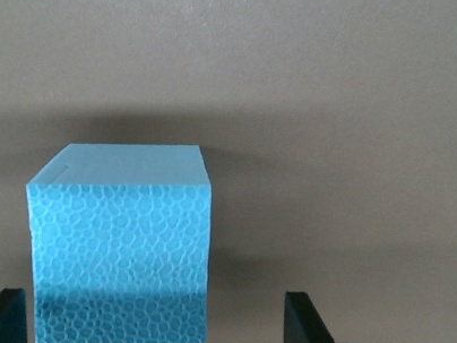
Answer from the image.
Quick one: gripper-relative move to the blue block at column 121, row 211, all three components? -> Left 10 millimeters, then up 40 millimeters, then back 21 millimeters.
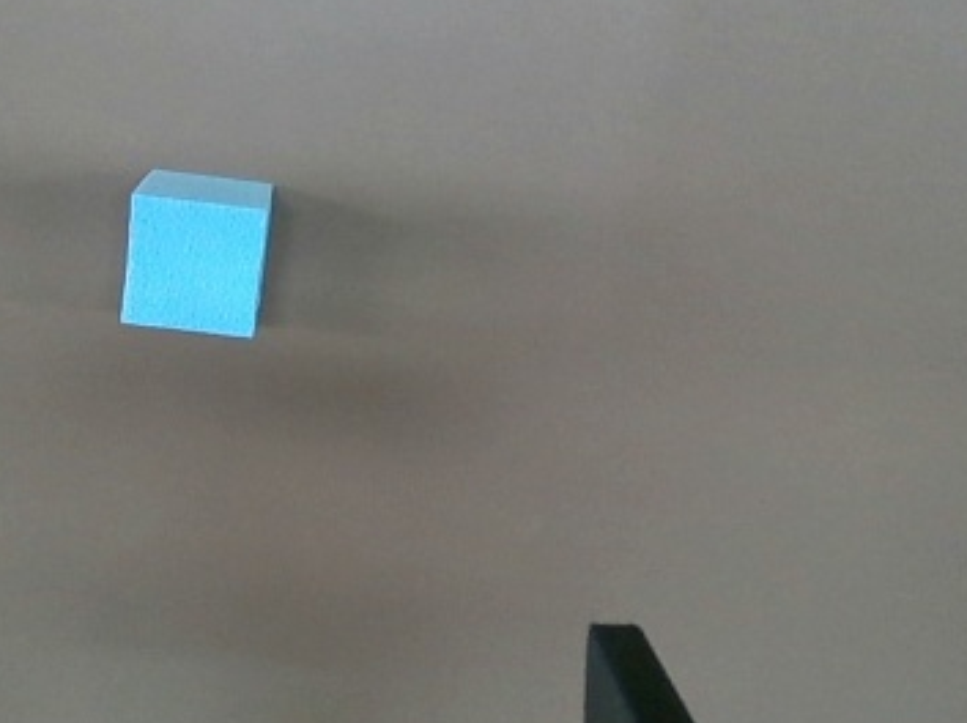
Quick one: gripper-relative move to the blue block at column 201, row 228, all three components? -> Left 53 millimeters, then up 41 millimeters, then forward 305 millimeters.
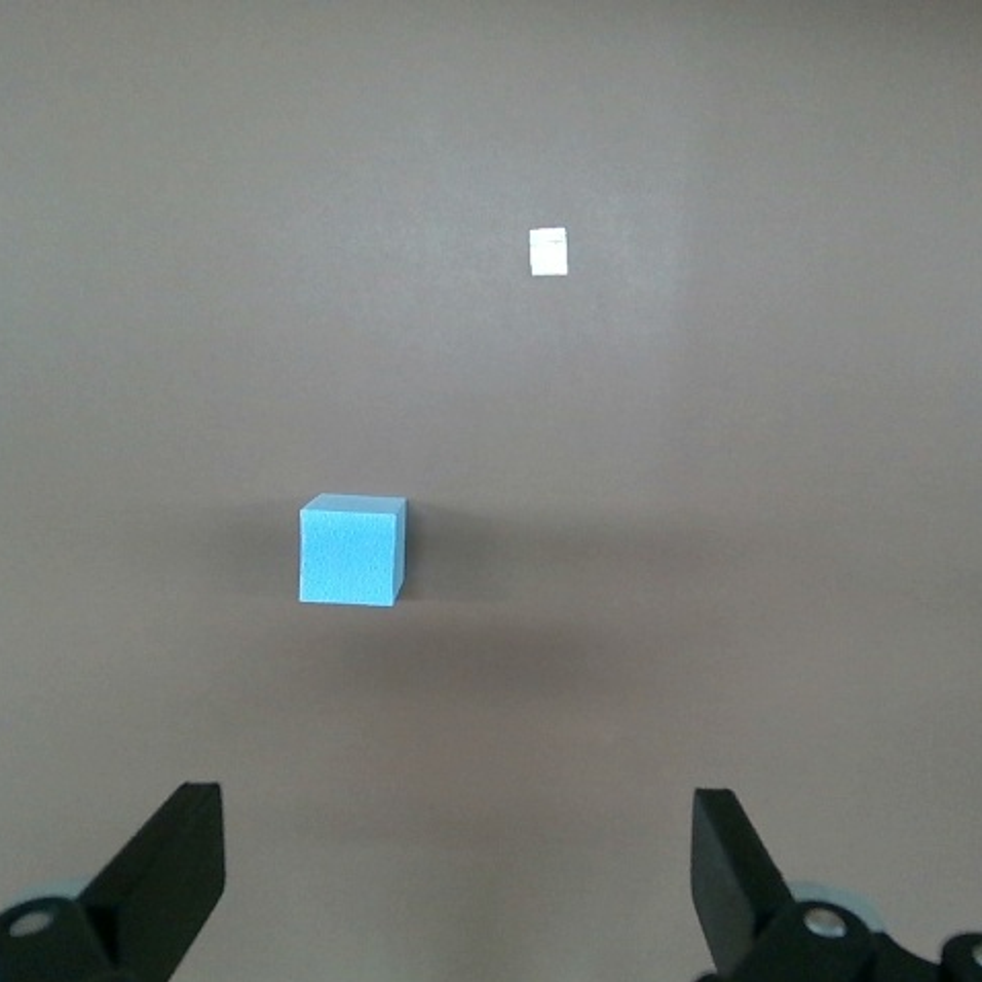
Quick one: gripper-relative move to the blue block at column 352, row 535, all three components? -> Left 90 millimeters, then up 12 millimeters, then forward 336 millimeters.
